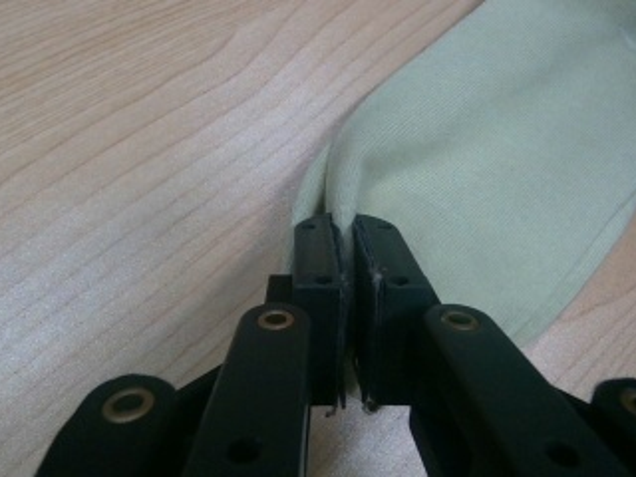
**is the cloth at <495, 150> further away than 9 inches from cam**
no

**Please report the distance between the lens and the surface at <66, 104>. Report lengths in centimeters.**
~12 centimeters

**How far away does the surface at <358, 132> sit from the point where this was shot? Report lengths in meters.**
~0.11 meters

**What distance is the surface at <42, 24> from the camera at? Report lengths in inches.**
~5 inches

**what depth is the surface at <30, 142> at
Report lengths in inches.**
~4 inches

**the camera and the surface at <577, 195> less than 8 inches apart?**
yes

